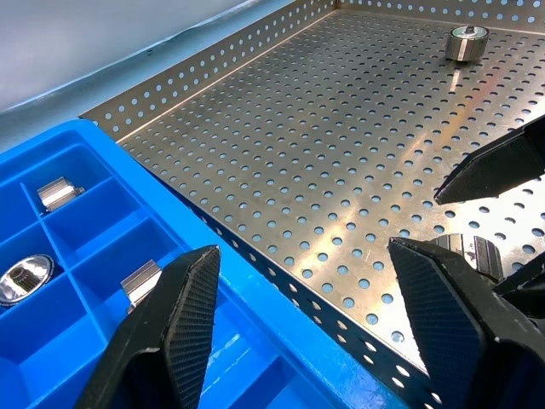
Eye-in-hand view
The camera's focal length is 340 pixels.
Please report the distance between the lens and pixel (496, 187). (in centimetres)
18.2 cm

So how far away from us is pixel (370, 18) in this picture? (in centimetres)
47.6 cm

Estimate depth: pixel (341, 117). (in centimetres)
33.1 cm

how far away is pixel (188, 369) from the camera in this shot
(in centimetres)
7.1 cm

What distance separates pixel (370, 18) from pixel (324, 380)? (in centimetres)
50.8 cm

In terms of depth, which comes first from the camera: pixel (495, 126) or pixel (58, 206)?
Pixel (58, 206)

